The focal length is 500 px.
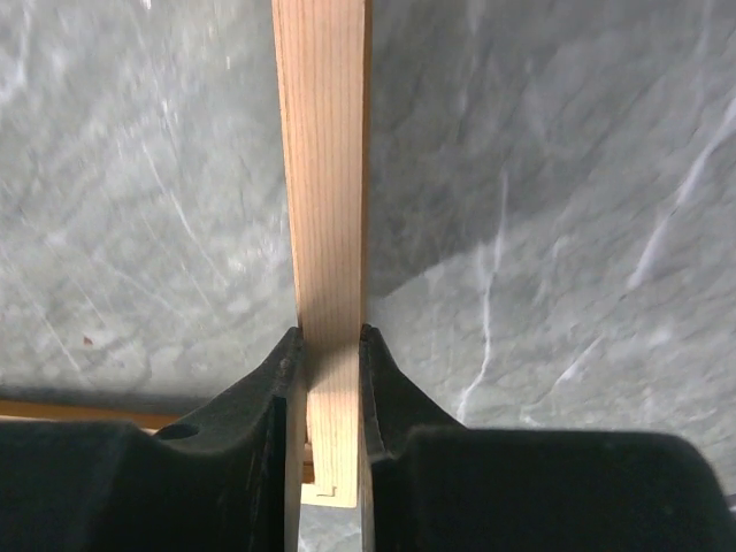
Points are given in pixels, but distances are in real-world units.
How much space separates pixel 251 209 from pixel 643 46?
10.6 centimetres

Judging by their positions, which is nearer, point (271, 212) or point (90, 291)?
point (271, 212)

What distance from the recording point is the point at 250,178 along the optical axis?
13.7 cm

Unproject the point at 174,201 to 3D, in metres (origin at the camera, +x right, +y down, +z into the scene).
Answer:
(-0.056, -0.022, 0.143)

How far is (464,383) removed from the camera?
7.26 inches

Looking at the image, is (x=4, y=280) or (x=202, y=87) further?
(x=4, y=280)

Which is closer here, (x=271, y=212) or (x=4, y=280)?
(x=271, y=212)

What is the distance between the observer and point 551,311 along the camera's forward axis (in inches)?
6.36

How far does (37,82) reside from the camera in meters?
0.12

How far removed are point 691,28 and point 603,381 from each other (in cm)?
11.6

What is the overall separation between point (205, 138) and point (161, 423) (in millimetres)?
129

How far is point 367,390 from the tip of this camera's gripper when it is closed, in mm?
56

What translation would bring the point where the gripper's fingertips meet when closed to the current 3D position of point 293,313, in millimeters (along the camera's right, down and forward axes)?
(-15, -5, 18)

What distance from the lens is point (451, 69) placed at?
0.387 ft

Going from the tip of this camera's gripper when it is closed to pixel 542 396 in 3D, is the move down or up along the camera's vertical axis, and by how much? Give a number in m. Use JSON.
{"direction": "down", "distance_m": 0.027}

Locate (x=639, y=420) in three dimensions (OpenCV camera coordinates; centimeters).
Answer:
(10.4, 5.5, 19.3)

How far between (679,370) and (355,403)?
0.12 m

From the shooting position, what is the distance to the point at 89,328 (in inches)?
6.92

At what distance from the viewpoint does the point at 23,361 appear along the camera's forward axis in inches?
7.43

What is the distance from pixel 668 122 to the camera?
0.12 metres

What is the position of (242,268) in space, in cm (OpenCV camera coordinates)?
(-4.0, -0.2, 15.7)

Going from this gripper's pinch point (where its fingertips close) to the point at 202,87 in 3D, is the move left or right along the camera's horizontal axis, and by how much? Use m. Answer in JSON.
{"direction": "left", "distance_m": 0.031}

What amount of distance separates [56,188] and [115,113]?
1.30 inches

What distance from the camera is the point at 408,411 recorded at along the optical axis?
84 mm

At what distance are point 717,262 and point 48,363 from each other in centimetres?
23.3
